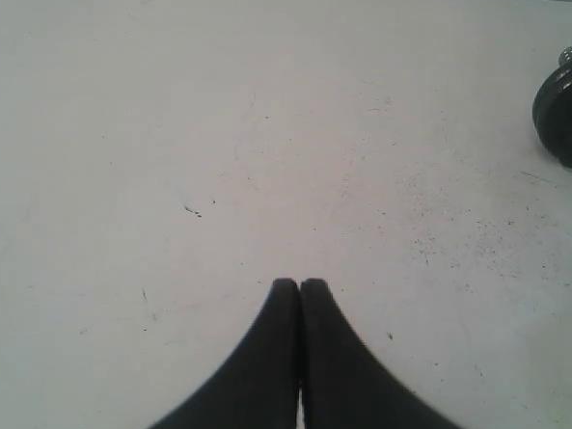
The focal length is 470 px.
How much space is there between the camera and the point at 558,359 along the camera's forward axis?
0.25 m

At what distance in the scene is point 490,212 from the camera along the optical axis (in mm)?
324

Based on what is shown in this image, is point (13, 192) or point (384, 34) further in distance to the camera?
point (384, 34)

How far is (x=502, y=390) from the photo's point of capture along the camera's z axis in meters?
0.23

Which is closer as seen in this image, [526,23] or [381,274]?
[381,274]

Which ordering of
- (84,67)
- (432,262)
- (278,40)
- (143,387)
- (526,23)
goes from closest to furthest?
1. (143,387)
2. (432,262)
3. (84,67)
4. (278,40)
5. (526,23)

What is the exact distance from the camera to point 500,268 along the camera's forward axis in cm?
29.0

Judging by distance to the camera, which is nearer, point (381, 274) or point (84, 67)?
point (381, 274)

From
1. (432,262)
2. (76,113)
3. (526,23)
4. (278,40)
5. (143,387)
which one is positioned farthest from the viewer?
(526,23)

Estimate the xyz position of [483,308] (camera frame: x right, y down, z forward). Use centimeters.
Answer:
(11.0, 5.2, 26.8)

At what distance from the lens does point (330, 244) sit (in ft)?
0.96

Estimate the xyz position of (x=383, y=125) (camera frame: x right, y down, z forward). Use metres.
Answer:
(0.081, -0.074, 0.390)

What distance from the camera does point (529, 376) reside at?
24.1 centimetres

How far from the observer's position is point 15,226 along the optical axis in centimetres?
29.2

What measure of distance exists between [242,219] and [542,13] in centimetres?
56.3

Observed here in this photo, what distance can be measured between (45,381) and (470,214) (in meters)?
0.26

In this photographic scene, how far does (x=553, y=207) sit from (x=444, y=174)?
0.247ft

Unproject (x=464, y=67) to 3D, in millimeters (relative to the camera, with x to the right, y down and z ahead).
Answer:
(182, -150, 478)

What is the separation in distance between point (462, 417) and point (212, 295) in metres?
0.14

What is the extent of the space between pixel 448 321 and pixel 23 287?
0.23 meters

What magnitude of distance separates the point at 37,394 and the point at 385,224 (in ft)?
0.69

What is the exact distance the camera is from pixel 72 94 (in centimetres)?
39.4

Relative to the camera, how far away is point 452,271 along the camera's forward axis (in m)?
0.28
